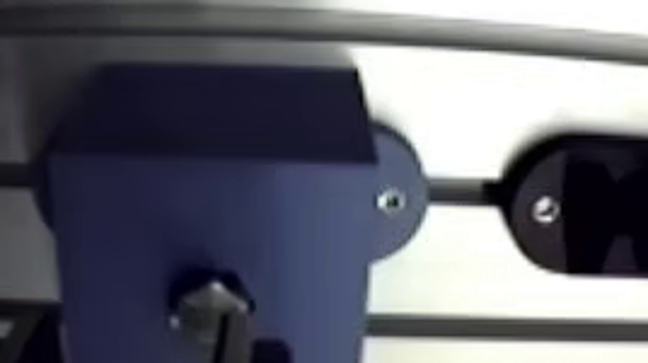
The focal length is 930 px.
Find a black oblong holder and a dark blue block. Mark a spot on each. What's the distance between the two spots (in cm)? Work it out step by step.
Black oblong holder: at (622, 204), depth ~ 25.9 cm
Dark blue block: at (209, 160), depth ~ 20.4 cm
Difference in the image plane ~ 11.4 cm
Depth difference = 25.9 - 20.4 = 5.5 cm
Distance = sqrt(difference in the image plane**2 + depth difference**2) = sqrt(11.4**2 + 5.5**2) = 12.7 cm
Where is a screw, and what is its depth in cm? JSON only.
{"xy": [547, 209], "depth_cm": 27.6}
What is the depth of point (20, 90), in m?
0.266
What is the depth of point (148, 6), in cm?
25.9
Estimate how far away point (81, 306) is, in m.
0.220
